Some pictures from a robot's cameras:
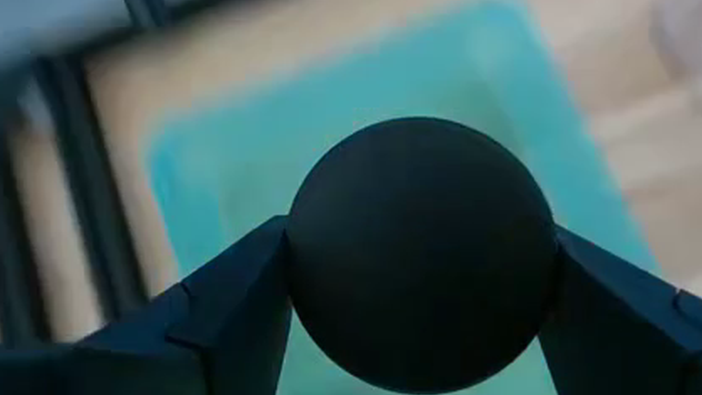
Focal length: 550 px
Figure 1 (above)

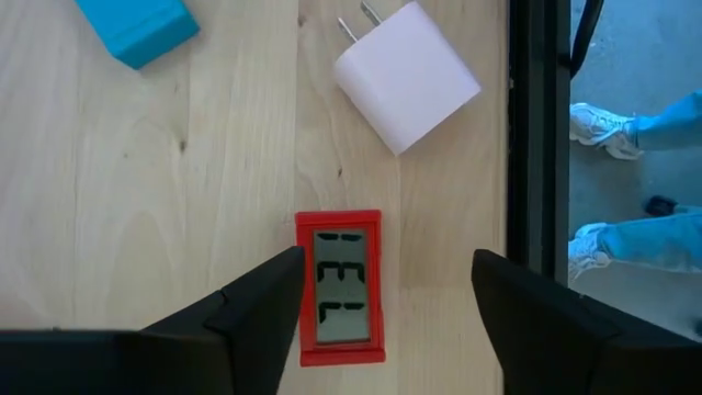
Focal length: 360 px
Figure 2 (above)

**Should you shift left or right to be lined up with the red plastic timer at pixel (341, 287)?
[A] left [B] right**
A

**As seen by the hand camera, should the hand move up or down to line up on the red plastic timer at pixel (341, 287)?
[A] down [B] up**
A

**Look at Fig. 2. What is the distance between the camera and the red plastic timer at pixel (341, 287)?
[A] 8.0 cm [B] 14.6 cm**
B

